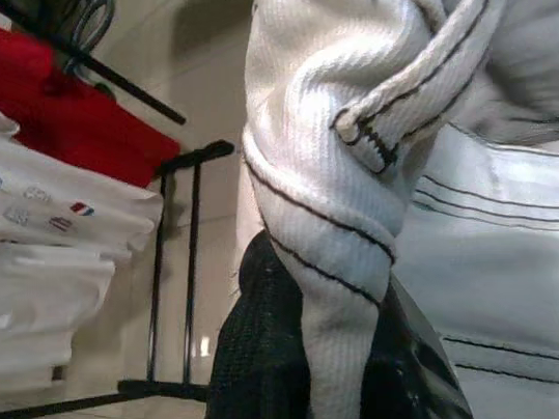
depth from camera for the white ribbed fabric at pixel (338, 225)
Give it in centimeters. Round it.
Roughly 6 cm.

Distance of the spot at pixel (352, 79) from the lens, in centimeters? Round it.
The depth is 6 cm.

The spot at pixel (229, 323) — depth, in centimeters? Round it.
7 cm.

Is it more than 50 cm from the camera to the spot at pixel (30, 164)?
Yes.

